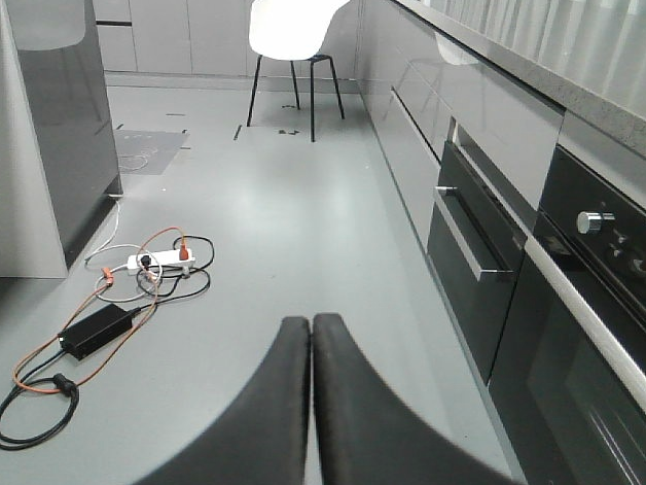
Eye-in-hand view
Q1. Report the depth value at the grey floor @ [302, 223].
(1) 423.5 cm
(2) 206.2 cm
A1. 2

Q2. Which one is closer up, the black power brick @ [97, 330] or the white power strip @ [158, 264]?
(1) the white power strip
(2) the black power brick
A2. 2

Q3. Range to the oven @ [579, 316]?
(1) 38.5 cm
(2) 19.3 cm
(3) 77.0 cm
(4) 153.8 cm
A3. 3

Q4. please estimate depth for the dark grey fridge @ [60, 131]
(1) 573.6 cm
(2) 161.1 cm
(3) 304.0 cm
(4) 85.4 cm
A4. 2

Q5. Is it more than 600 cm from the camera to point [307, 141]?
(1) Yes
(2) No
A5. 2

